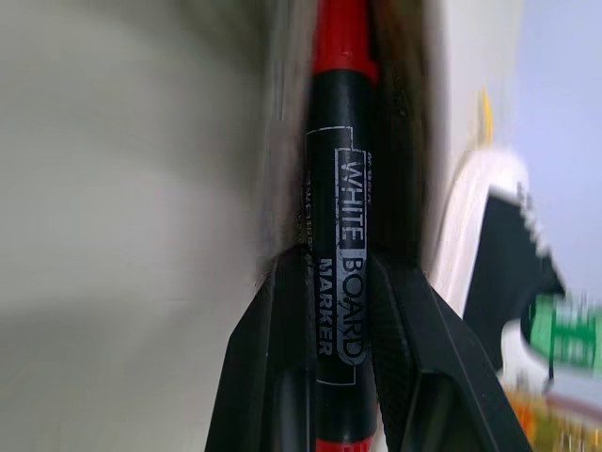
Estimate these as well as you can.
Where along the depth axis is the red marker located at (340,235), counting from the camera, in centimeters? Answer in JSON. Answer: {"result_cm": 8.8}
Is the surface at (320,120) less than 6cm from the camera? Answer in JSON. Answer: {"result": false}
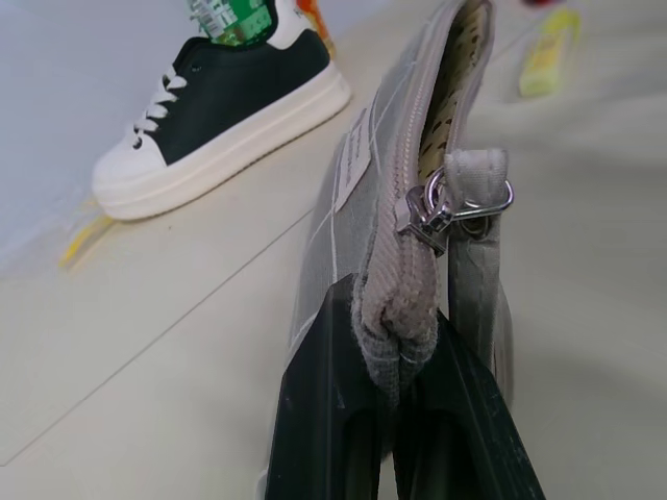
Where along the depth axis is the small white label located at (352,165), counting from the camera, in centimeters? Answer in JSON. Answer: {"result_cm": 13.6}
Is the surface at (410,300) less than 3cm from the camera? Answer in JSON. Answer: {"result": false}
